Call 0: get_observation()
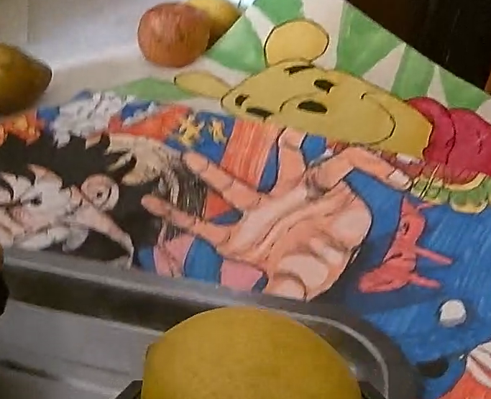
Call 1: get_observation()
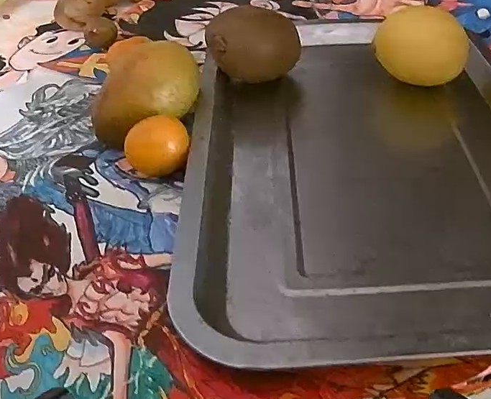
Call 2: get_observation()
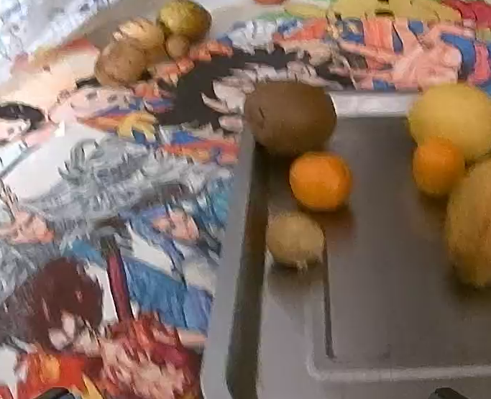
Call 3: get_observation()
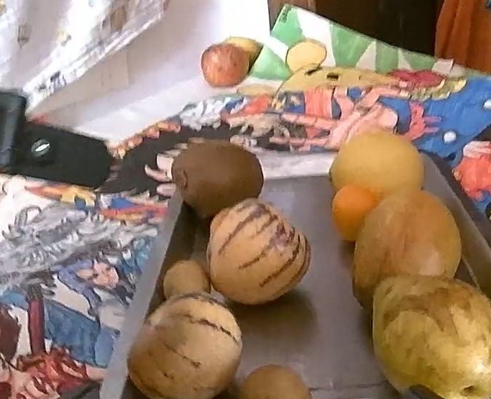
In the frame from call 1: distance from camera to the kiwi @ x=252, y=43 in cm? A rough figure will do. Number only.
33
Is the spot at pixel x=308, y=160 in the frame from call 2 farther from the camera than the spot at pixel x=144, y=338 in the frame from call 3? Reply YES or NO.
YES
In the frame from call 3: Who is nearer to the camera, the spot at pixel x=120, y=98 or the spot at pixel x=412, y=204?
spot at pixel x=412, y=204
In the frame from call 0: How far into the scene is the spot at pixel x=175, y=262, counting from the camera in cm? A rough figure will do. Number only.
25
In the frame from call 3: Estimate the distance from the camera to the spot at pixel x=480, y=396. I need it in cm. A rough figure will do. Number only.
17
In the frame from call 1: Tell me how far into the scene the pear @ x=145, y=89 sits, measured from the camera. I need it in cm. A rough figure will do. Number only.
29
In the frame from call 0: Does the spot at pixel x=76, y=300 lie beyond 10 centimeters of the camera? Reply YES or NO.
YES
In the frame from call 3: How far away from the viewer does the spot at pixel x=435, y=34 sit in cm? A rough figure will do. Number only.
95
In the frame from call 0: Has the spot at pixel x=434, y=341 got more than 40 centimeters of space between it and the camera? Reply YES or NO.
NO
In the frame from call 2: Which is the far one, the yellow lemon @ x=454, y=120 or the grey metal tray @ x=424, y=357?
yellow lemon
